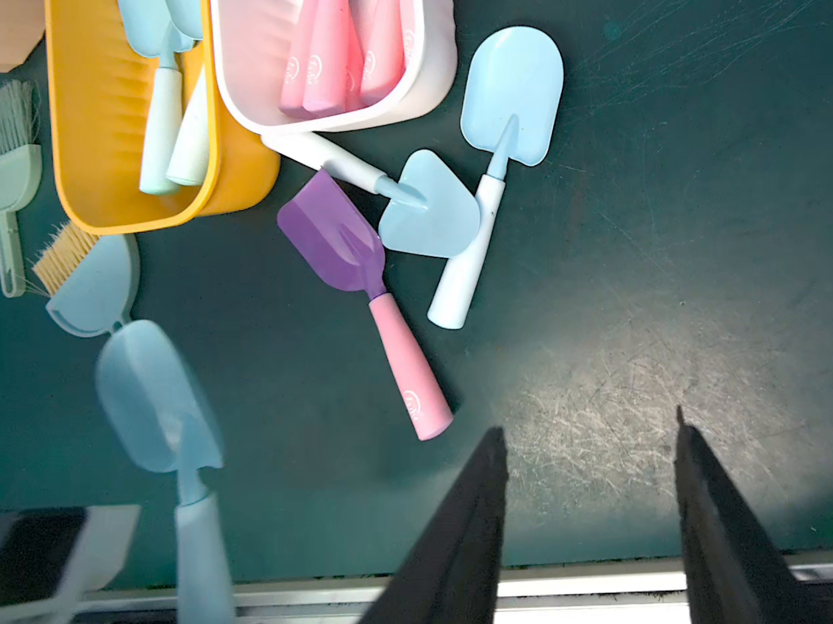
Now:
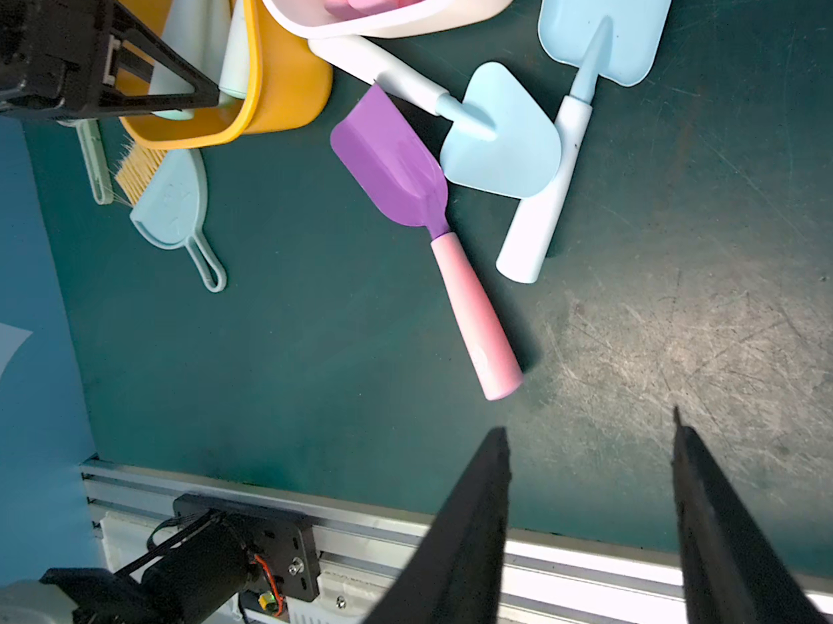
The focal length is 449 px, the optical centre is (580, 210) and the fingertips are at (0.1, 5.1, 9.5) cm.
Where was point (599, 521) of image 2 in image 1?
[525, 543]
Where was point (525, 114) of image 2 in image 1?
[450, 190]
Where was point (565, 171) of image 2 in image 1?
[484, 234]
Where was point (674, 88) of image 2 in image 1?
[566, 166]
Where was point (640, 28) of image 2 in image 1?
[538, 123]
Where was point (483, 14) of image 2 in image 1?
[416, 113]
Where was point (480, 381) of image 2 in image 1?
[414, 425]
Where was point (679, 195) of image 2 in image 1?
[574, 247]
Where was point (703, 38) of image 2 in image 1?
[585, 130]
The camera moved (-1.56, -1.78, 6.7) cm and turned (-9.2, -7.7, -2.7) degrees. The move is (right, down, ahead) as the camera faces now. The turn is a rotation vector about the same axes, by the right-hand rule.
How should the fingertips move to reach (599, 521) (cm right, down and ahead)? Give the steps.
Same point in image 1: (525, 543)
Lens distortion: small
With the camera's turn undone = (525, 543) rotated by (9.2, 7.7, 2.7) degrees = (576, 439)
Disparity in y = 439 - 521 = -82 px
Pixels from centre = 439 - 210 = 229 px
Depth = (focal length × move down - pixels from centre × move ahead) / disparity = (449 × (-1.78) - 229 × 6.7) / (-82) = (-799.22 - 1534.3) / (-82) = -2333.52 / (-82) = 28.5 cm
Right of the camera ≈ 1.2 cm
Down from the camera ≈ 18.5 cm
From the fingertips = (right, down, depth) - fingertips = (1.2, 18.5, 28.5) - (0.1, 5.1, 9.5) = (1.1, 13.4, 19.0) cm
Between the fingers? no
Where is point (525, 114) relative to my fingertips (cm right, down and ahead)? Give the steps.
Same point in image 1: (450, 190)
Lens distortion: small, but non-square pixels can throw off triangulation
Depth ≈ 26.1 cm
Right of the camera ≈ -3.2 cm
Down from the camera ≈ -5.2 cm
From the fingertips = (right, down, depth) - fingertips = (-3.2, -5.2, 26.1) - (0.1, 5.1, 9.5) = (-3.3, -10.3, 16.6) cm
Between the fingers? no
